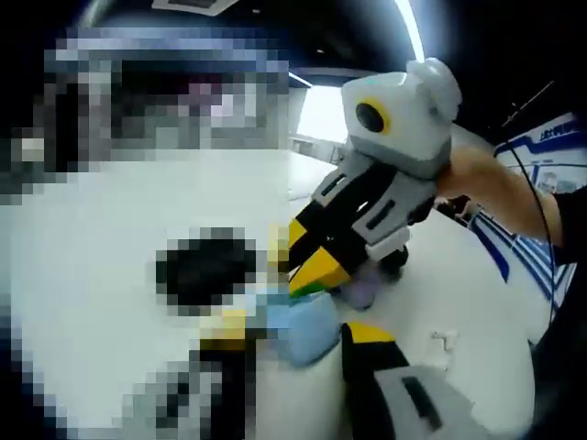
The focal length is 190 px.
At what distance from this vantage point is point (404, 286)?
19.9 cm

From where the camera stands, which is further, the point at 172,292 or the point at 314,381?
the point at 172,292

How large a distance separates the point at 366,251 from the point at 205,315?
118mm

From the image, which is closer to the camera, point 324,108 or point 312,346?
point 312,346

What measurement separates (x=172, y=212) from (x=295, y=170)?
0.439m

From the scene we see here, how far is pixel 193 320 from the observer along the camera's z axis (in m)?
0.110

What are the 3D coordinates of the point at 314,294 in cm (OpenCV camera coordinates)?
(1.0, 4.2, 12.3)

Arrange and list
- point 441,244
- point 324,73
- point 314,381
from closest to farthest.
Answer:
point 314,381 → point 441,244 → point 324,73

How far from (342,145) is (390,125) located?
4645 mm

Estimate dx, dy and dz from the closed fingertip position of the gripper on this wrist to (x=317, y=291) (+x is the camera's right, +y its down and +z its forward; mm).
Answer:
(15, -9, 1)

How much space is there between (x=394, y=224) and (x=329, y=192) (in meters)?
0.062

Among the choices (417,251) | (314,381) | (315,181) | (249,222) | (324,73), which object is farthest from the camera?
(324,73)

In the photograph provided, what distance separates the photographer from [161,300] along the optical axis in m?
0.113

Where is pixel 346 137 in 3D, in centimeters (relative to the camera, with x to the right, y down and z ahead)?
(113.2, -222.1, 417.4)

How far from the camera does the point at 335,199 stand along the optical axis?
147 mm

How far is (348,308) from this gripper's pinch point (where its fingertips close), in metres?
0.059

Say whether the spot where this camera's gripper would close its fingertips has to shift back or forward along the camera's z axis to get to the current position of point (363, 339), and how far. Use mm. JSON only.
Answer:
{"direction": "back", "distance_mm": 44}

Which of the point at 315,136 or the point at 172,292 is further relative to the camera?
the point at 315,136

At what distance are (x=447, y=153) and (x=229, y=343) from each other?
0.552 feet

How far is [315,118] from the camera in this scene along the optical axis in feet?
14.117

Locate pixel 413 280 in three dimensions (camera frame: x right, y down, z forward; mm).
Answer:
(148, 65, 213)

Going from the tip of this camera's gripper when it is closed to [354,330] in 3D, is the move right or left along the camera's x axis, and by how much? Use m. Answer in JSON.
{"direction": "right", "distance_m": 0.032}

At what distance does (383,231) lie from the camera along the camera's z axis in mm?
111

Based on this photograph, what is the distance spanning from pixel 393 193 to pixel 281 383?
0.139 m

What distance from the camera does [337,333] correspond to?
10.9cm

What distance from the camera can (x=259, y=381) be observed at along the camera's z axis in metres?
0.087

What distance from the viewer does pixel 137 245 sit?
0.492ft
